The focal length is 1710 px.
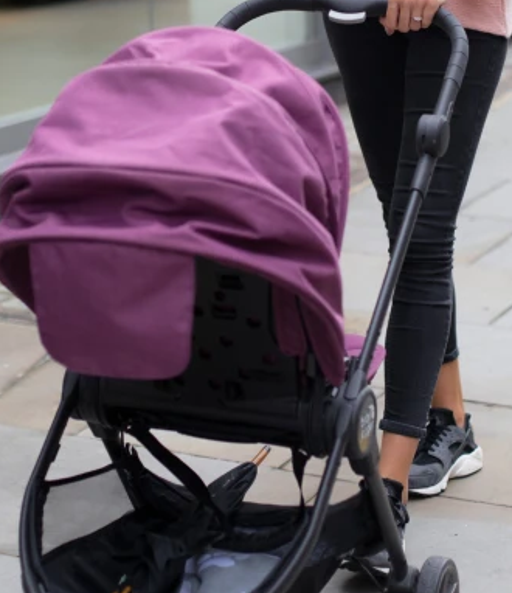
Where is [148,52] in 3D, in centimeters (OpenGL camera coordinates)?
(-19, 43, -297)

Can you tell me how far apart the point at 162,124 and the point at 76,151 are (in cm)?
14

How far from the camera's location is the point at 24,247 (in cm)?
289

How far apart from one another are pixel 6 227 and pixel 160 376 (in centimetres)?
35

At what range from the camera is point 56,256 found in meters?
2.70

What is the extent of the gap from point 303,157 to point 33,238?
1.53 feet

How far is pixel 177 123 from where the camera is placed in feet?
8.99

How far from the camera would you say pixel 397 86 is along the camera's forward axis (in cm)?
385

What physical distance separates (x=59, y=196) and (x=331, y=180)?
495 mm

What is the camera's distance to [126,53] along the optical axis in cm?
299

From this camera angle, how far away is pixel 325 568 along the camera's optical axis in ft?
10.2

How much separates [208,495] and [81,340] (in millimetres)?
655

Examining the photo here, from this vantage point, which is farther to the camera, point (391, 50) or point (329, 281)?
point (391, 50)

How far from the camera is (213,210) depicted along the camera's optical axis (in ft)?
8.74

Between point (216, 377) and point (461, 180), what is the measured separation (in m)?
1.02

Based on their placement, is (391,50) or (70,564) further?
(391,50)

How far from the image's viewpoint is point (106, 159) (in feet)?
8.81

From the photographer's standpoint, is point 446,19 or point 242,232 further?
point 446,19

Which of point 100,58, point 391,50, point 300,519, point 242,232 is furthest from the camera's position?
point 100,58

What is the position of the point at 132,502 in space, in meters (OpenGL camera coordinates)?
(-0.24, -0.40, -3.31)

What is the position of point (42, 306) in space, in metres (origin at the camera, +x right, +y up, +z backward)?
(-0.34, -0.02, -2.75)

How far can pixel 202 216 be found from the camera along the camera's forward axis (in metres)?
2.68

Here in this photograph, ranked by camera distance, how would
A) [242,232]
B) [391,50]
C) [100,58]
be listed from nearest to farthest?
[242,232]
[391,50]
[100,58]
